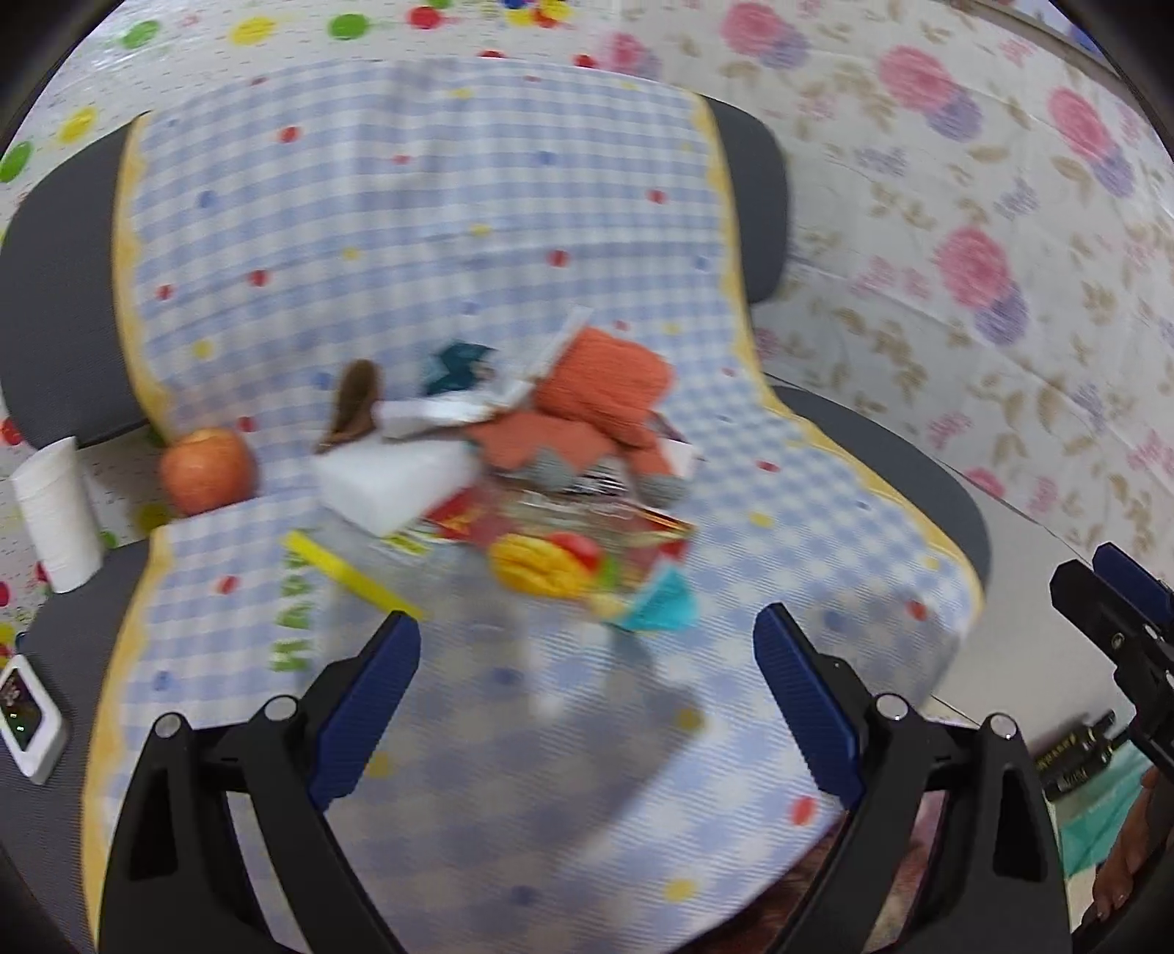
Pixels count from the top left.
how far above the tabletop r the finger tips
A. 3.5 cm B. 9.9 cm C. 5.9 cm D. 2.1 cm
C. 5.9 cm
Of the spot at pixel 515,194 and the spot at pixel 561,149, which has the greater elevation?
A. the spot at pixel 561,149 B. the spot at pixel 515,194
A. the spot at pixel 561,149
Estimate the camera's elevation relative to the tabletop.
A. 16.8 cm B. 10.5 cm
A. 16.8 cm
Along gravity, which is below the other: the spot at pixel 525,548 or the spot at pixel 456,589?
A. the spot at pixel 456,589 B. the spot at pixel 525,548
A. the spot at pixel 456,589
